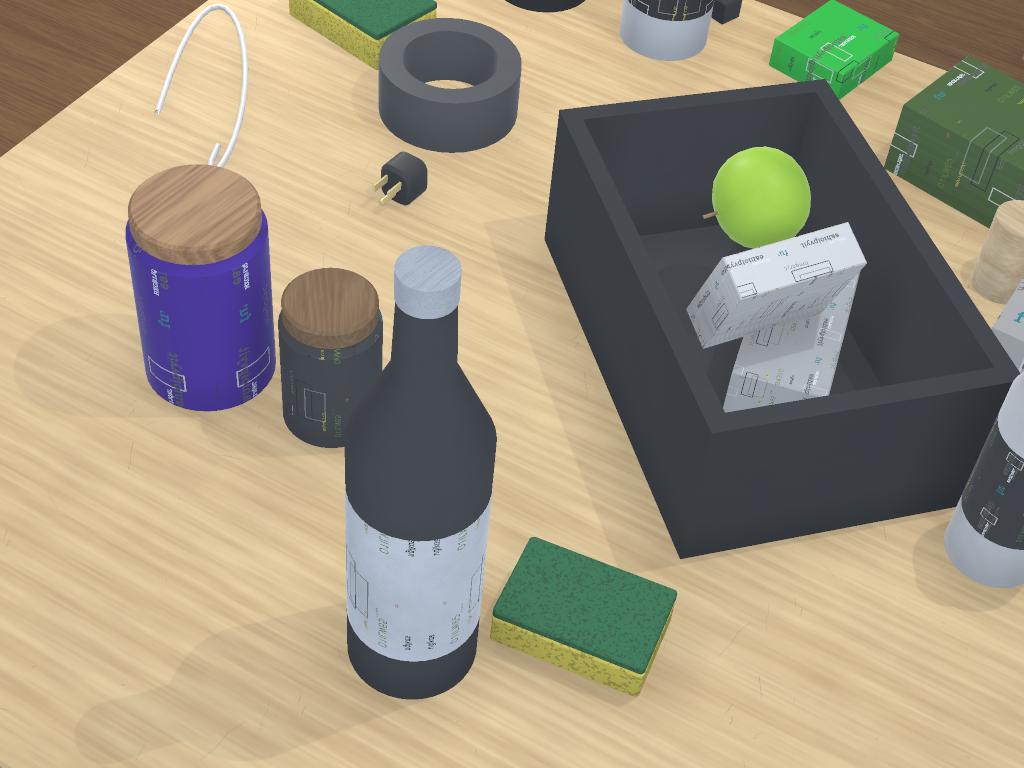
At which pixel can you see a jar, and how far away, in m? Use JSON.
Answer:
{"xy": [202, 286], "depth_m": 0.935}

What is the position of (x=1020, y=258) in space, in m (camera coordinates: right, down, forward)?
(0.363, -0.090, 1.115)

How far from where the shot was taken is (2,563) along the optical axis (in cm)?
93.3

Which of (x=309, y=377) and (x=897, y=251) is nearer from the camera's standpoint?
(x=309, y=377)

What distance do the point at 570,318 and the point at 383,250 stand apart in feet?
0.49

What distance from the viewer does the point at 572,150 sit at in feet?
3.47

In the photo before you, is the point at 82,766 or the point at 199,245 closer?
the point at 82,766

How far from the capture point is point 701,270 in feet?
3.76

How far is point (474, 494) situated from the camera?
771mm

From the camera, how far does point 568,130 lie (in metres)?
1.06

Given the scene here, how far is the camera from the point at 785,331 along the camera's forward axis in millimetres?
999

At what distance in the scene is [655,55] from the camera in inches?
52.08

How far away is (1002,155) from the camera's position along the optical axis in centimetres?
116.5

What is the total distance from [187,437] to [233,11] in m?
0.48

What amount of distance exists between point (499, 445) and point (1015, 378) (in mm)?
325

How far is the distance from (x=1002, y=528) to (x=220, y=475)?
48.2cm

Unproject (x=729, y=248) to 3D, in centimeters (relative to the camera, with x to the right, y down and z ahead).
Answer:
(16.2, -10.1, 116.5)

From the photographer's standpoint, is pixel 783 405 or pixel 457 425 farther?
pixel 783 405
